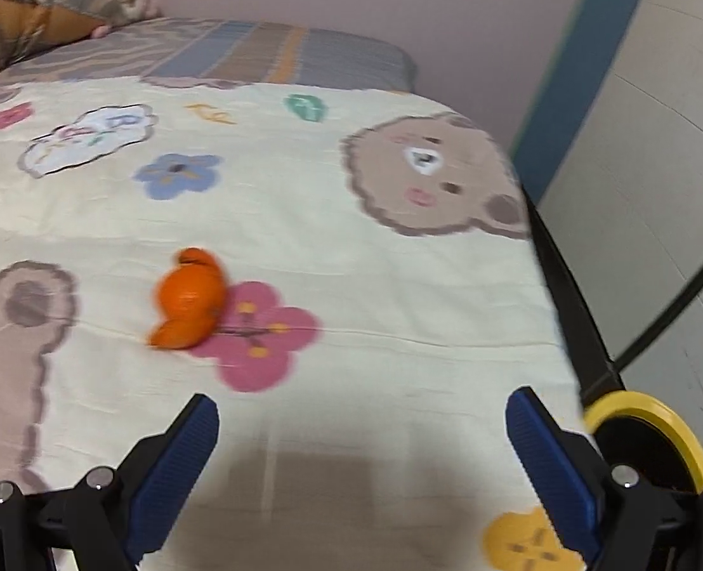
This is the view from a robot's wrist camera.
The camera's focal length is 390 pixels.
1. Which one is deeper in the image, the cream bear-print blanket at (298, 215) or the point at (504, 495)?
cream bear-print blanket at (298, 215)
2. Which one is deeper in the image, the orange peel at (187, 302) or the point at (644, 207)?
point at (644, 207)
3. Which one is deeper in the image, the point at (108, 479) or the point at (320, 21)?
point at (320, 21)
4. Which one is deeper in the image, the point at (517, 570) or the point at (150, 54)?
point at (150, 54)
